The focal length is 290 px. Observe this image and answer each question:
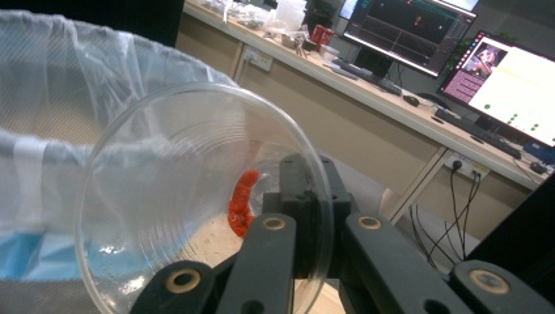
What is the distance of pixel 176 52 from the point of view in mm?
321

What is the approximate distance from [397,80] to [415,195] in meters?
0.736

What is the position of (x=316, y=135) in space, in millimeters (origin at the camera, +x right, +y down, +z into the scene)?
(212, -116, 1547)

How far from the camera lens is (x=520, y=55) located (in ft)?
4.342

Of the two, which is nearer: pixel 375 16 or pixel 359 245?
pixel 359 245

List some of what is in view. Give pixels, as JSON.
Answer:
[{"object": "red scrap", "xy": [242, 203]}, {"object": "clear plastic cup", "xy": [196, 196]}]

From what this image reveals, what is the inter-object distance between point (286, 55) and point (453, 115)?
0.927 meters

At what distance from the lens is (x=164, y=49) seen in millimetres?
321

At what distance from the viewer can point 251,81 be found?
158.8 cm

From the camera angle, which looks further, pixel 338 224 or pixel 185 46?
pixel 185 46

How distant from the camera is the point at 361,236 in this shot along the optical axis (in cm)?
6.6

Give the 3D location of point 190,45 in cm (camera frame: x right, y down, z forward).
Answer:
(-50.2, -64.8, 164.5)

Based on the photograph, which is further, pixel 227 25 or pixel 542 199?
pixel 227 25

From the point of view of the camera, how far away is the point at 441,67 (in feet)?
4.885

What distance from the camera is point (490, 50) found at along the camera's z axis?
1.368m

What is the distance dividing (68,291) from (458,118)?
169.4 centimetres

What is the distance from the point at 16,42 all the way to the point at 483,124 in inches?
70.89

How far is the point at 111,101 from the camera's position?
1.043 feet
